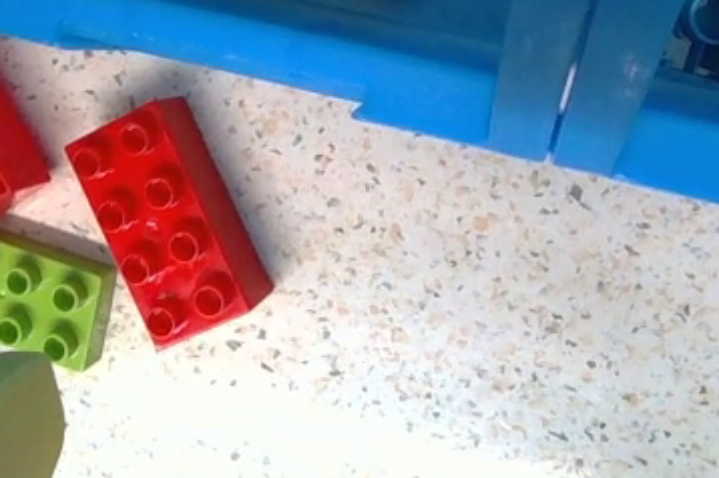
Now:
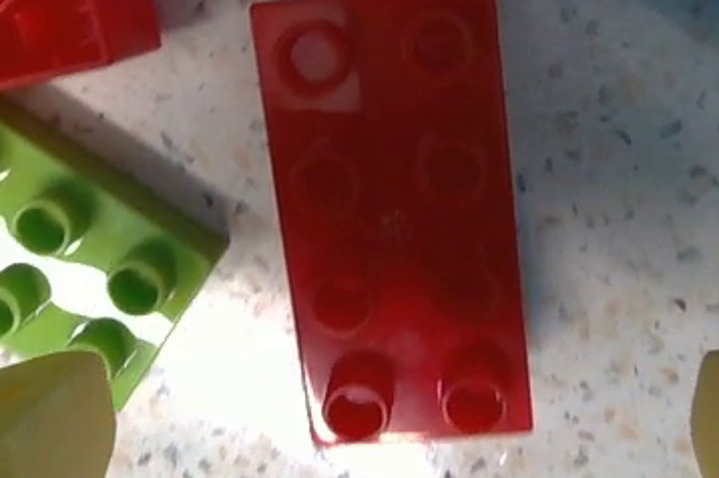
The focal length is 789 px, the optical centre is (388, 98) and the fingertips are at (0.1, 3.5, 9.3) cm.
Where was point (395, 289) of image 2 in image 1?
[163, 257]
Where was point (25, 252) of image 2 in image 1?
[13, 295]
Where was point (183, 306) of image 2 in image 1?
[96, 303]
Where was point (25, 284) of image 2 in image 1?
[18, 312]
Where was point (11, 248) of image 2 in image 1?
[10, 297]
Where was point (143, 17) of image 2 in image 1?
[33, 167]
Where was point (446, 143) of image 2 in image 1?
[151, 181]
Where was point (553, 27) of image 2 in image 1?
[223, 109]
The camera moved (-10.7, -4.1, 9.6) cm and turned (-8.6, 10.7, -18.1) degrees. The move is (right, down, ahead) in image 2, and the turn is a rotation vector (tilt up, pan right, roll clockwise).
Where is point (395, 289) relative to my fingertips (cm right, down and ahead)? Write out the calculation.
Same point in image 1: (163, 257)
Lens distortion: small
Corrected for the turn = (163, 257) rotated by (8.6, -10.7, 18.1) degrees = (-24, 39)
Shift in x = -24 − 395 = -419 px
Pixels from centre = -24 − 388 = -412 px
Depth = (focal length × move right − pixels from centre × move ahead) / shift = (789 × (-10.7) − (-412) × 9.6) / (-419) = (-8442.3 − (-3955.2)) / (-419) = -4487.1 / (-419) = 10.7 cm
Right of the camera = (x − centre x) × depth / focal length = (395 − 388) × 10.7 / 789 = 0.1 cm
Down from the camera = (y − centre y) × depth / focal length = (289 − 98) × 10.7 / 789 = 2.6 cm
Offset = (right, down, depth) − fingertips = (0.1, 2.6, 10.7) − (0.1, 3.5, 9.3) = (0.0, -0.9, 1.4) cm
Would closing now pinch that exact spot? no
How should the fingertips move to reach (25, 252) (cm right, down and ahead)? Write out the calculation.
Same point in image 1: (13, 295)
Lens distortion: small
Corrected for the turn = (13, 295) rotated by (8.6, -10.7, 18.1) degrees = (-208, 28)
Shift in x = -208 − 25 = -233 px
Pixels from centre = -208 − 388 = -596 px
Depth = (focal length × move right − pixels from centre × move ahead) / shift = (789 × (-10.7) − (-596) × 9.6) / (-233) = (-8442.3 − (-5721.6)) / (-233) = -2720.7 / (-233) = 11.7 cm
Right of the camera = (x − centre x) × depth / focal length = (25 − 388) × 11.7 / 789 = -5.4 cm
Down from the camera = (y − centre y) × depth / focal length = (252 − 98) × 11.7 / 789 = 2.3 cm
Offset = (right, down, depth) − fingertips = (-5.4, 2.3, 11.7) − (0.1, 3.5, 9.3) = (-5.5, -1.2, 2.4) cm
Would closing now pinch that exact spot? no
